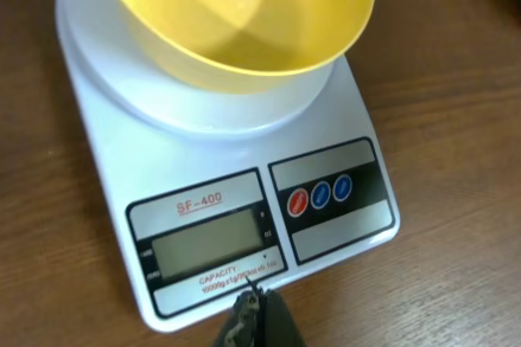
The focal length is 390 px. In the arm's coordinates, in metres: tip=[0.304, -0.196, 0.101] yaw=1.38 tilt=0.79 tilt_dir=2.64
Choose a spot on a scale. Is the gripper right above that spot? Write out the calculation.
Scale: at (247, 185)
Where the gripper would land: (206, 300)
Error right in the picture: about 0.017 m
Error up in the picture: about 0.056 m
Picture right, in the arm's axes = (cos(yaw), sin(yaw)) = (cos(1.38), sin(1.38)) = (0.190, 0.982)
Picture up, in the arm's axes = (-sin(yaw), cos(yaw)) = (-0.982, 0.190)
Move = error right * picture right + error up * picture up = 0.017 * (0.190, 0.982) + 0.056 * (-0.982, 0.190) = (-0.052, 0.027) m
Goal = tip + move = (0.304, -0.196) + (-0.052, 0.027) = (0.252, -0.169) m
Distance to move = sqrt((-0.052)^2 + 0.027^2) = 0.059 m
Lined up (within 0.02 m)? 0.059 >= 0.02, so no
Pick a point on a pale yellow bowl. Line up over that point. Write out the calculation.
Pale yellow bowl: at (241, 23)
Where the gripper would land: (206, 300)
Error right in the picture: about 0.007 m
Error up in the picture: about 0.135 m
Picture right, in the arm's axes = (cos(yaw), sin(yaw)) = (cos(1.38), sin(1.38)) = (0.190, 0.982)
Picture up, in the arm's axes = (-sin(yaw), cos(yaw)) = (-0.982, 0.190)
Move = error right * picture right + error up * picture up = 0.007 * (0.190, 0.982) + 0.135 * (-0.982, 0.190) = (-0.131, 0.033) m
Goal = tip + move = (0.304, -0.196) + (-0.131, 0.033) = (0.173, -0.163) m
Distance to move = sqrt((-0.131)^2 + 0.033^2) = 0.135 m
Lined up before moving (within 0.02 m)? 0.135 >= 0.02, so no
